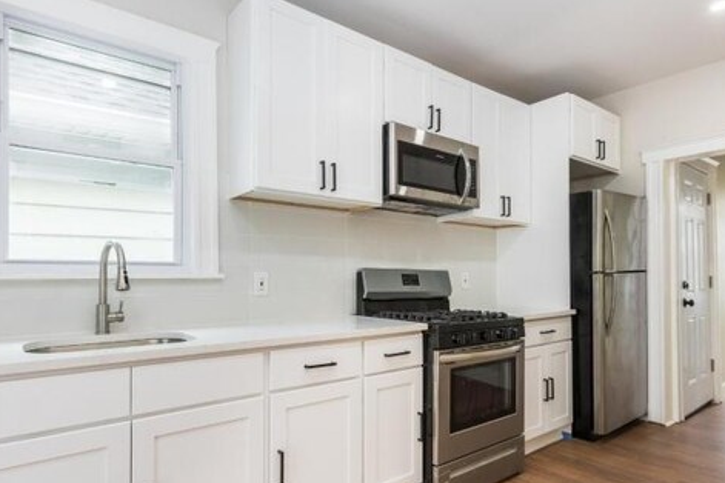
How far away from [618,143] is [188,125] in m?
3.30

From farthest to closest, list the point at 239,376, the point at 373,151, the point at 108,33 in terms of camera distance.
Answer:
the point at 373,151 > the point at 108,33 > the point at 239,376

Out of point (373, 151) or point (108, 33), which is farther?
point (373, 151)

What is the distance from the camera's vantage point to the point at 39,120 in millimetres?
2031

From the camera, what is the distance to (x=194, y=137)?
233 centimetres

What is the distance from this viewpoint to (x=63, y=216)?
205 centimetres

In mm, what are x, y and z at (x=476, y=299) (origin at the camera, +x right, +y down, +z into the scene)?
(888, 455, 3598)

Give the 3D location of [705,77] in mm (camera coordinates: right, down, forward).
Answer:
(2488, -1177, 3420)

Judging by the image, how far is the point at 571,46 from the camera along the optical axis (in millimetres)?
3159

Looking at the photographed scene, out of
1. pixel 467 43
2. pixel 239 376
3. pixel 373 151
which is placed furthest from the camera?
pixel 467 43

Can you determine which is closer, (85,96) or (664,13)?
(85,96)

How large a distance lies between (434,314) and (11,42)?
7.58 ft

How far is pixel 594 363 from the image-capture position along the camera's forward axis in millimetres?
3164

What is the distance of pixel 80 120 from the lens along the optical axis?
2128 millimetres

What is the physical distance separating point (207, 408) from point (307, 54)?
1.69m

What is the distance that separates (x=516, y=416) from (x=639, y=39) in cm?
250

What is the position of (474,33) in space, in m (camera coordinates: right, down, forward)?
(0.70, -1.28, 3.00)

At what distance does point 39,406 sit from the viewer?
1.34 metres

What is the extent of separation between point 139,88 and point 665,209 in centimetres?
363

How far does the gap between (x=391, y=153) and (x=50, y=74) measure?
1575mm

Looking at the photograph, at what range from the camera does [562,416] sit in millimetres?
3170

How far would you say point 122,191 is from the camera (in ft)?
7.24

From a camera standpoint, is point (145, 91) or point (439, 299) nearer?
point (145, 91)
